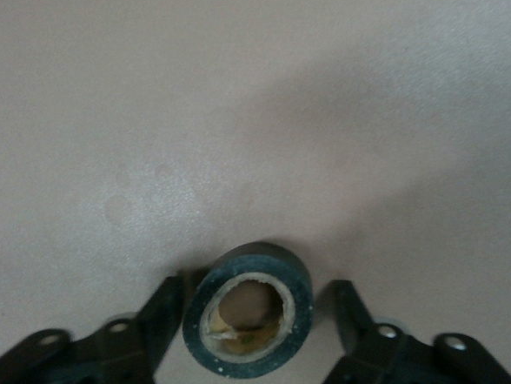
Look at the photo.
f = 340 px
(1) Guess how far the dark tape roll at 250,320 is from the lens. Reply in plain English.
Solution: Somewhere near 146 millimetres.
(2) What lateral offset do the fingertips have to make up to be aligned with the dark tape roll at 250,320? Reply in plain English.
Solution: 2 millimetres left, more or less.
